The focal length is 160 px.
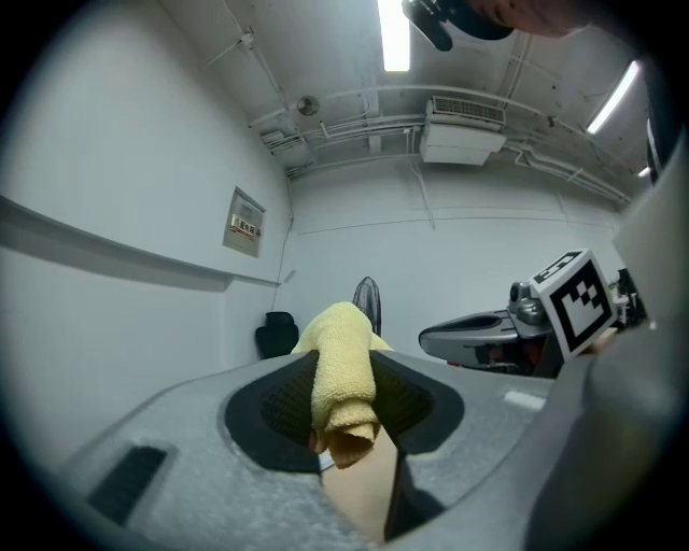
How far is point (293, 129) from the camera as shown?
143.8 cm

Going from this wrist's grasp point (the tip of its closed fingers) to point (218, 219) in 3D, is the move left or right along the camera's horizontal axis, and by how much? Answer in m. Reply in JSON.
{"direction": "left", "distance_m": 0.978}

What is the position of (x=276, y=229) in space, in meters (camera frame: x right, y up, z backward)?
(-0.823, 0.510, -1.827)

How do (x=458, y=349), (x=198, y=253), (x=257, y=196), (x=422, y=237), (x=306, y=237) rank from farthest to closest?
(x=306, y=237), (x=422, y=237), (x=257, y=196), (x=198, y=253), (x=458, y=349)

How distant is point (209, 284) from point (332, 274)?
1233mm

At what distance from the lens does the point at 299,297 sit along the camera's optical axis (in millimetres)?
1912

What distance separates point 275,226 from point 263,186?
0.47 meters

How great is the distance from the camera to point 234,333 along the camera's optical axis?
120.4cm

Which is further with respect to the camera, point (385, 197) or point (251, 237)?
point (385, 197)

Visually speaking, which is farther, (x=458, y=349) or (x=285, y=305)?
(x=285, y=305)

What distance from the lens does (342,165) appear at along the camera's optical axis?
2080 millimetres

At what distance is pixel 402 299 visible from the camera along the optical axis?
167.8 centimetres

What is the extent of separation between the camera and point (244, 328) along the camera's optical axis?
4.360 feet

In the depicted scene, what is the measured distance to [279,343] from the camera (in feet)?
4.96

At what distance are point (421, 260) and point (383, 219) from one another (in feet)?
2.18

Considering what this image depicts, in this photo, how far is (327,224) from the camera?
6.575 feet

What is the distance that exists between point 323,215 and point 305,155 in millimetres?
866

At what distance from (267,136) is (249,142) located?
11.38 inches

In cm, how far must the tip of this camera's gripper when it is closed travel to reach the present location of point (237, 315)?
154.0

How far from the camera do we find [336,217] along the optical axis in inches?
78.54

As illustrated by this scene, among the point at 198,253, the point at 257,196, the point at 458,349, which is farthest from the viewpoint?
the point at 257,196

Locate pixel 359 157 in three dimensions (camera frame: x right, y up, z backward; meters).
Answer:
(0.195, 1.606, -1.994)

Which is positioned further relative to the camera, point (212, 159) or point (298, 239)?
point (298, 239)

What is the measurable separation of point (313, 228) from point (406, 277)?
1277 mm

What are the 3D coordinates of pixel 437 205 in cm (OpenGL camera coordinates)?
(113.5, 82.8, -175.7)

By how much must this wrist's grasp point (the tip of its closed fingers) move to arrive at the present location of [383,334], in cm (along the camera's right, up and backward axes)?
(40.7, -61.1, -154.4)

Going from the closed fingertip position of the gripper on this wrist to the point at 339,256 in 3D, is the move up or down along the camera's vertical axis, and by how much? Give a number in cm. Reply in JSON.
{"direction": "up", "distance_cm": 23.9}
